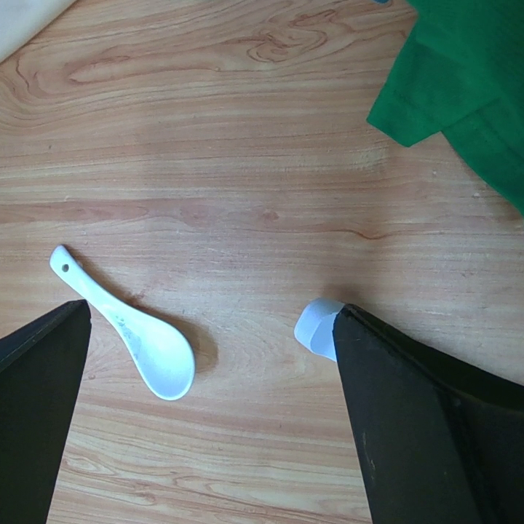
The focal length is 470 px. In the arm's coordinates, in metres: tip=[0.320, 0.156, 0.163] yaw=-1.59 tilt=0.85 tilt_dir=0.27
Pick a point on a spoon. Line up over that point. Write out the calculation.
Spoon: at (129, 339)
Going straight down, the gripper lands at: (285, 269)
Gap right in the image: about -0.105 m
Gap up in the image: about -0.050 m
Image right, in the arm's axes = (cos(yaw), sin(yaw)) = (cos(-1.59), sin(-1.59)) = (-0.019, -1.000)
Image up, in the arm's axes = (-sin(yaw), cos(yaw)) = (1.000, -0.019)
Move = gap right * image right + gap up * image up = -0.105 * (-0.019, -1.000) + (-0.050) * (1.000, -0.019) = (-0.048, 0.106) m
Goal = tip + move = (0.320, 0.156) + (-0.048, 0.106) = (0.272, 0.262) m
Length of the move = sqrt((-0.048)^2 + 0.106^2) = 0.116 m
Already lined up (within 0.02 m)? 0.116 >= 0.02, so no
